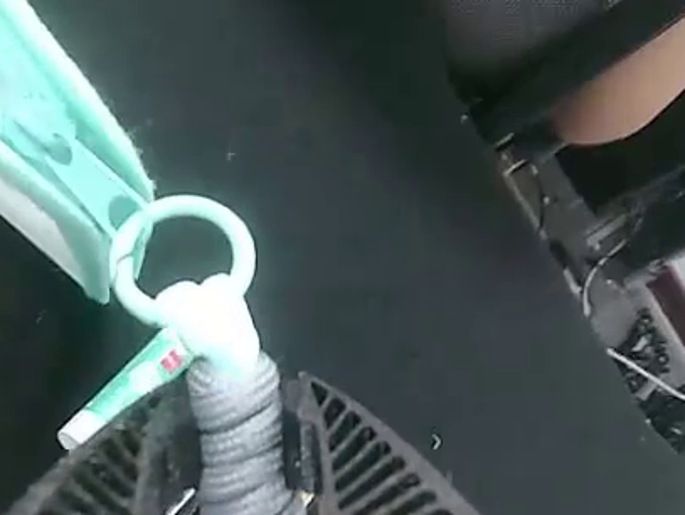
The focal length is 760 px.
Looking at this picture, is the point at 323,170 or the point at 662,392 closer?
the point at 323,170

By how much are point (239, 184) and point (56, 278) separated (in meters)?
0.114

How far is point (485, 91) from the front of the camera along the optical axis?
661mm

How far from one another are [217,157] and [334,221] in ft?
0.241

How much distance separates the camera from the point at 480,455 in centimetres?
41.8

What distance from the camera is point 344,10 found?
0.503 m

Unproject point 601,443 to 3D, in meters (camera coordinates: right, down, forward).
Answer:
(0.158, 0.114, 0.472)

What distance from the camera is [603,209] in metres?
1.564

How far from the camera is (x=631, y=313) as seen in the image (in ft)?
4.988

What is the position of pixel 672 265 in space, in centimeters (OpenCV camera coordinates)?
(65.3, 1.7, 156.5)

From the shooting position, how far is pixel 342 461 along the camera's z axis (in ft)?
0.357

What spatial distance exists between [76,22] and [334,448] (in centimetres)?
33.9

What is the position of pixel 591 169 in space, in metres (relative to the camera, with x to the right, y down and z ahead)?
(0.482, -0.170, 1.534)

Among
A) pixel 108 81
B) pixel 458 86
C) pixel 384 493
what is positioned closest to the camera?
pixel 384 493

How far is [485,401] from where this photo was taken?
0.436 metres

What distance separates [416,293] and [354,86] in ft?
0.448

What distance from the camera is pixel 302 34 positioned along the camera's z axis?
47.3 cm

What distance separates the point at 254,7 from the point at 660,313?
50.84 inches

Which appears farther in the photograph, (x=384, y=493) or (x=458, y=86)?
(x=458, y=86)

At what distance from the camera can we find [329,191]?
43.5 cm

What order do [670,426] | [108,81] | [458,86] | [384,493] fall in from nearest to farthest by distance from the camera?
[384,493] → [108,81] → [458,86] → [670,426]

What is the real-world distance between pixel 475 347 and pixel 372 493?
355 millimetres

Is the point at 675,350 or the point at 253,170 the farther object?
the point at 675,350
